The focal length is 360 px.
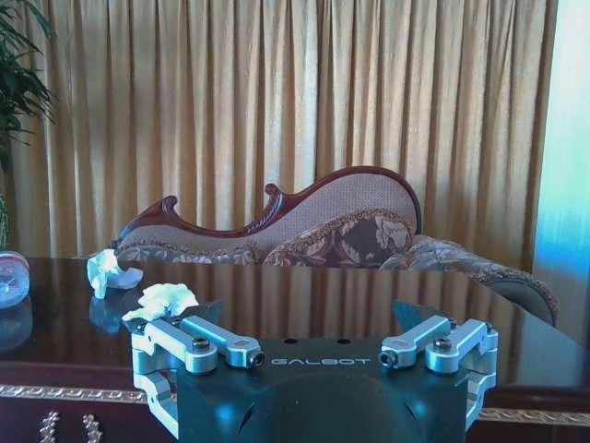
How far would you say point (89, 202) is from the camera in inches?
100.28

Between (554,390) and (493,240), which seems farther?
(493,240)

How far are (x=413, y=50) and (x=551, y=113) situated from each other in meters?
0.938

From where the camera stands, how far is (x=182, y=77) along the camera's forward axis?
7.989 ft

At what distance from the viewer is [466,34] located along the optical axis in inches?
94.07

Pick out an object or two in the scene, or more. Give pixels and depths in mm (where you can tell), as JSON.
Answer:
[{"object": "tabletop", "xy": [370, 305], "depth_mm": 556}, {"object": "bottle", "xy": [10, 275]}, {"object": "sofa", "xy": [304, 226], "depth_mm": 1891}]

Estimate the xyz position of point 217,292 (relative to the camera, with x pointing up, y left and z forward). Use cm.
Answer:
(-11.4, 12.3, 59.9)

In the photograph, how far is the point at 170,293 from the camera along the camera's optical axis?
1.605 feet

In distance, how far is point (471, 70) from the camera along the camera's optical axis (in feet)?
7.911

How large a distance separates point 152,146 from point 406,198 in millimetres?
1730

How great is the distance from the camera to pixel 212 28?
2.394 m

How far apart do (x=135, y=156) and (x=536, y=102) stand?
274.1cm

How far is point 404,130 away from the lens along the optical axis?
2.472 metres

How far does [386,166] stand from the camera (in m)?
2.486

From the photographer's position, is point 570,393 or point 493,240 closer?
point 570,393

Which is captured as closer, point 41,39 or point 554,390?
point 554,390

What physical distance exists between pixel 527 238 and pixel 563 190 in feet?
2.221

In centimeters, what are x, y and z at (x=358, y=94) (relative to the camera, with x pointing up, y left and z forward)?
(87.7, -45.4, 245.1)
